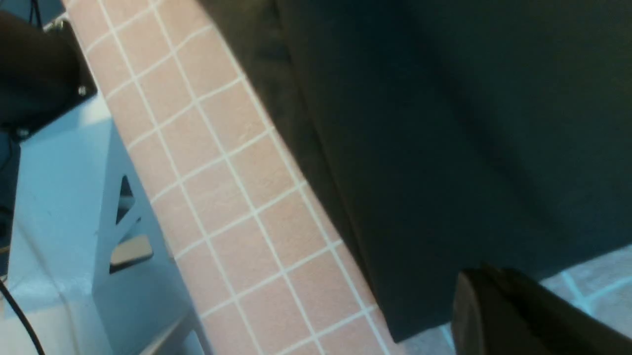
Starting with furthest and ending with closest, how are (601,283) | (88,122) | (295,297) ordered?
(88,122) > (295,297) > (601,283)

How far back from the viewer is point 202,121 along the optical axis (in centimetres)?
34.6

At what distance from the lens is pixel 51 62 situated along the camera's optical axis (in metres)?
0.36

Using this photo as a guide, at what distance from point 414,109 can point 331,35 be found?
3.09 inches

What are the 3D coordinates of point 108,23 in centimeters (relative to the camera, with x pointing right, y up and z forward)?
(-18.3, 13.6, 37.9)

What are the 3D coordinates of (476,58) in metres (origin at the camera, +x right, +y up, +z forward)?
(0.097, 0.082, 0.289)

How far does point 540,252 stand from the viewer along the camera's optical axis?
27.1 cm

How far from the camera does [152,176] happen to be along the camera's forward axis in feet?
1.16

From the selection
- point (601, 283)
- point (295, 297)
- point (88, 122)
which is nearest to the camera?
point (601, 283)

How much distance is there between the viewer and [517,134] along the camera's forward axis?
0.915 feet

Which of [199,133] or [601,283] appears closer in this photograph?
[601,283]

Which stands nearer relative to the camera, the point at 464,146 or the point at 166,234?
the point at 464,146

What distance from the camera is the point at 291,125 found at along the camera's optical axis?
12.37 inches

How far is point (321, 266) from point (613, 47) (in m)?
0.23

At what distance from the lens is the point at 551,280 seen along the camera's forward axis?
26.9 centimetres

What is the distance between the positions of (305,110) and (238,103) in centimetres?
5.9

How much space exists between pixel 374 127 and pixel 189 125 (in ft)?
0.48

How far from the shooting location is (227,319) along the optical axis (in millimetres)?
326

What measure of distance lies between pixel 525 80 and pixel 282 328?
0.23m

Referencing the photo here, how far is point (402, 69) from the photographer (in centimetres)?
30.0

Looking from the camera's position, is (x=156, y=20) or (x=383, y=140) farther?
(x=156, y=20)

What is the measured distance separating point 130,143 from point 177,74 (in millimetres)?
68

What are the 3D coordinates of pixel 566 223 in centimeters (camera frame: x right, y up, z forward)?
(14.3, -2.3, 26.7)
